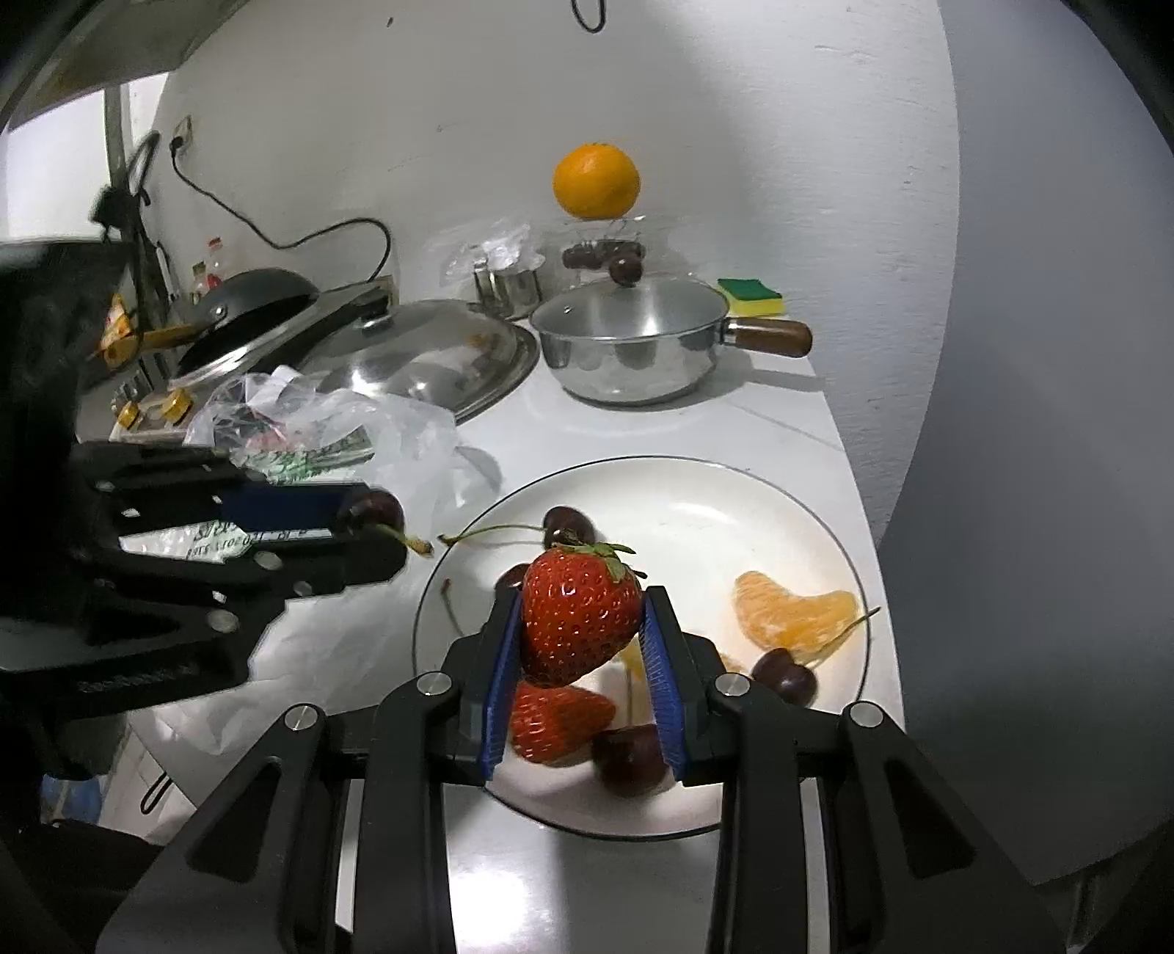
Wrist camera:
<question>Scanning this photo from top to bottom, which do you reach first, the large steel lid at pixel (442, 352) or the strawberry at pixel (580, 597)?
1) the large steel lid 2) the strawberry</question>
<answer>1) the large steel lid</answer>
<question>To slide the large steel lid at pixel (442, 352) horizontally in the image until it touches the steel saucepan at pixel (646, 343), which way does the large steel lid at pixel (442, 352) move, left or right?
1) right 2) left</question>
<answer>1) right</answer>
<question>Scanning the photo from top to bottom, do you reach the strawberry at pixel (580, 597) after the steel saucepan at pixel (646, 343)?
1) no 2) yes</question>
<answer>2) yes</answer>
